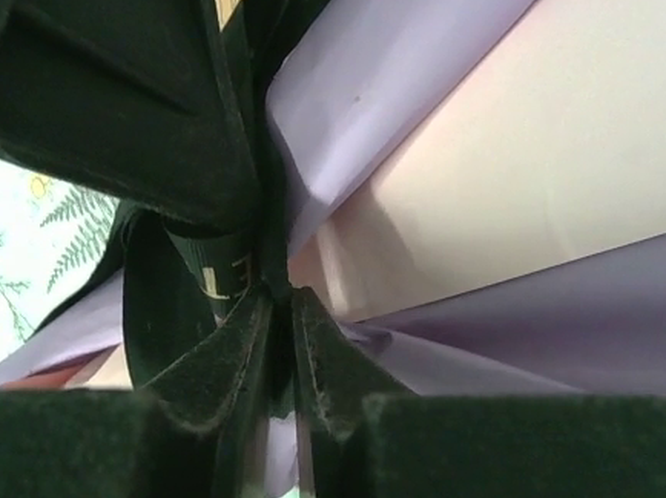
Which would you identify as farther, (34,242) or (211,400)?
(34,242)

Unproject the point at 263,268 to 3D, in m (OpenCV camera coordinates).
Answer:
(-0.018, 0.005, 0.151)

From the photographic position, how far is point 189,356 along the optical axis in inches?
3.78

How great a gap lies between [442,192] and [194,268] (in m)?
0.070

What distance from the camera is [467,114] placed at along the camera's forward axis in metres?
0.160

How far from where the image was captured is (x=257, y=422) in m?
0.067

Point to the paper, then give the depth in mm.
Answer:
[531, 85], 156 mm

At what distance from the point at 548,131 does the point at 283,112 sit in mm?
68

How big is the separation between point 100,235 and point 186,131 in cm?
11.9

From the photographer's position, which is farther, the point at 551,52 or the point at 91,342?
the point at 91,342

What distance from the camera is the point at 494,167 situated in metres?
0.162

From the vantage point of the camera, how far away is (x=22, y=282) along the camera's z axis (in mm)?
252

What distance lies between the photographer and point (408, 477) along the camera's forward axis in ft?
0.106

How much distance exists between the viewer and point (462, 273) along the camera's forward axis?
16.7 centimetres

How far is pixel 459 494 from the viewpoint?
0.032 meters

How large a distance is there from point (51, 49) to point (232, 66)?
0.058 meters

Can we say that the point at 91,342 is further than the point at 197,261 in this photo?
Yes

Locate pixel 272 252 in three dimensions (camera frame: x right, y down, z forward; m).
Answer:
(-0.015, 0.001, 0.150)
